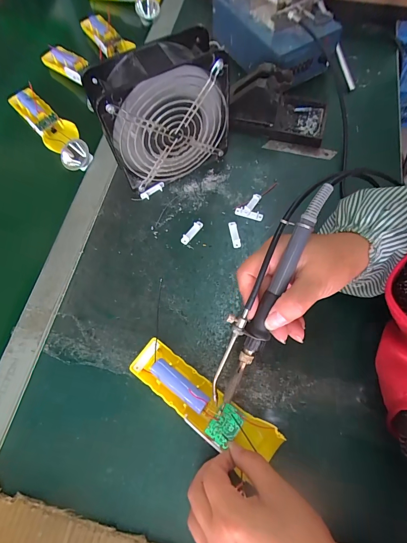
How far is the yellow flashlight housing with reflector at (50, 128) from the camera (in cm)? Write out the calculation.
Edges: (17, 92), (88, 167)
True size ≈ 16.0 cm
Apparent size = sqrt((88 - 17)^2 + (167 - 92)^2) = 103 px
Focal length ≈ 300 px
Distance = focal length * true size / apparent size = 300 * 16.0 / 103 = 46.6 cm
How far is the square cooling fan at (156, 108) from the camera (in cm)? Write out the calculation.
Edges: (96, 113), (227, 53)
True size ≈ 17.7 cm
Apparent size = sqrt((227 - 96)^2 + (113 - 53)^2) = 144 px
Distance = focal length * true size / apparent size = 300 * 17.7 / 144 = 36.9 cm
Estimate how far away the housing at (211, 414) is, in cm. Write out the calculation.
Edges: (136, 356), (272, 458)
True size ≈ 16.4 cm
Apparent size = sqrt((272 - 136)^2 + (458 - 356)^2) = 170 px
Distance = focal length * true size / apparent size = 300 * 16.4 / 170 = 28.9 cm
